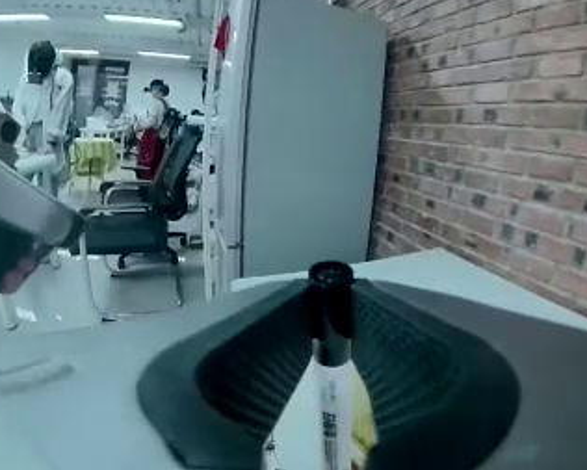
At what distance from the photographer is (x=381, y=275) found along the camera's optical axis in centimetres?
66.3

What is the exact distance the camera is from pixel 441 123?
2.373 ft

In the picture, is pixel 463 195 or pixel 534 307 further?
pixel 463 195

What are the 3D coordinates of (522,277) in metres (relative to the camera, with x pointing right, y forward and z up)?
(0.530, 0.566, -0.138)

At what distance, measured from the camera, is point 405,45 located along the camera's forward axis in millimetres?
790

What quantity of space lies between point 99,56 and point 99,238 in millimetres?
3575

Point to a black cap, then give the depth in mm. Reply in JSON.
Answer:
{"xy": [329, 301], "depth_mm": 114}

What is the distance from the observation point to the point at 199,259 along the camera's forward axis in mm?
2296

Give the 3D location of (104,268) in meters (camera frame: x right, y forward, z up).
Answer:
(-1.344, 1.941, -0.306)

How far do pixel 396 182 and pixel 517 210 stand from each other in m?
0.47

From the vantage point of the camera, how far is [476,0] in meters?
0.48

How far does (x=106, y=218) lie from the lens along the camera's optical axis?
5.072ft

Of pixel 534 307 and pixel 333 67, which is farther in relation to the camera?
pixel 333 67

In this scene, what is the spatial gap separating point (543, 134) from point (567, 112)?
0.07 m

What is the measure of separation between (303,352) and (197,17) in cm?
419.4

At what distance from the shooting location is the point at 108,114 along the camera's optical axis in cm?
352.6

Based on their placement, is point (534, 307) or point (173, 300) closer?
point (534, 307)

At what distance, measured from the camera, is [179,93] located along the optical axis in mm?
3285
